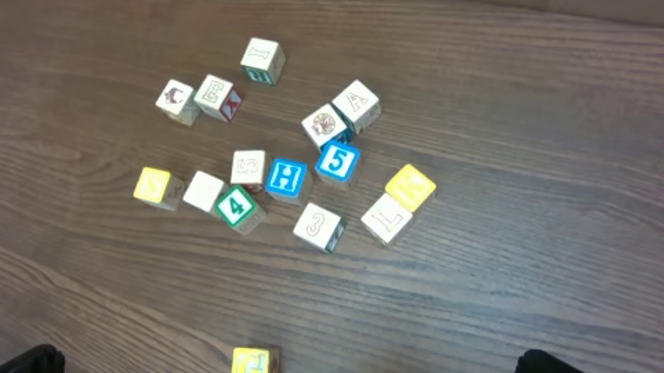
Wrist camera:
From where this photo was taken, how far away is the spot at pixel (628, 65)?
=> The camera is separated from the spot at pixel (628, 65) by 397 mm.
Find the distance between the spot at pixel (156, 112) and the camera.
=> Seen from the camera, the spot at pixel (156, 112) lies at a depth of 465 mm.
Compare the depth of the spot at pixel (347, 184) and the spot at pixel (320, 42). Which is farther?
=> Of the spot at pixel (347, 184) and the spot at pixel (320, 42), the one farther from the camera is the spot at pixel (320, 42).
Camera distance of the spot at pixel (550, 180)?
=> The spot at pixel (550, 180) sits 377 mm from the camera.
